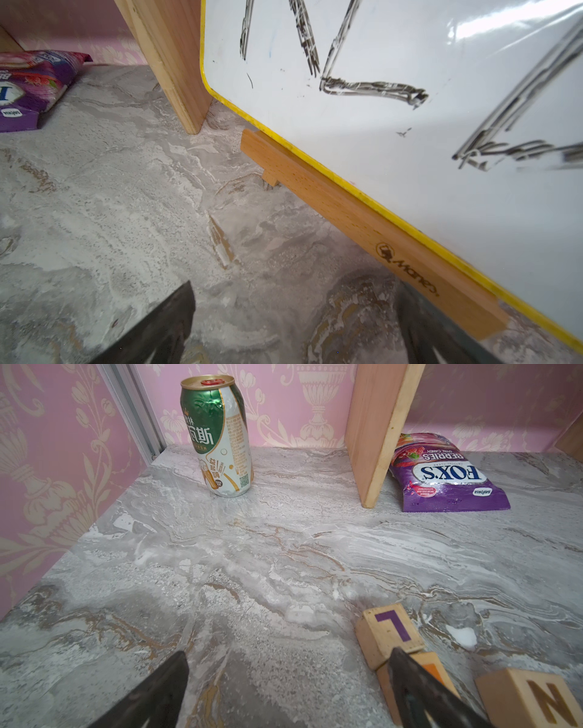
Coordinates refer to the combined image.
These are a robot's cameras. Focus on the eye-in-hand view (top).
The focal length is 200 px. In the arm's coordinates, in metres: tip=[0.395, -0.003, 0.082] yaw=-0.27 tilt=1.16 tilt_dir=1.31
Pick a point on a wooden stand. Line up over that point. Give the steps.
Wooden stand: at (348, 208)
Where the gripper would land: (294, 319)
Offset right in the picture ≈ 0.035 m
Offset up in the picture ≈ 0.047 m
Picture right, in the arm's axes = (cos(yaw), sin(yaw)) = (cos(-0.27), sin(-0.27)) = (0.964, -0.267)
Picture up, in the arm's axes = (-sin(yaw), cos(yaw)) = (0.267, 0.964)
Move = offset right × picture right + offset up × picture up = 0.035 × (0.964, -0.267) + 0.047 × (0.267, 0.964) = (0.046, 0.036) m
Goal = tip + move = (0.395, -0.003) + (0.046, 0.036) = (0.441, 0.033) m
Distance to move = √(0.046² + 0.036²) = 0.058 m
Already lined up (within 0.02 m)? 0.058 ≥ 0.02, so no
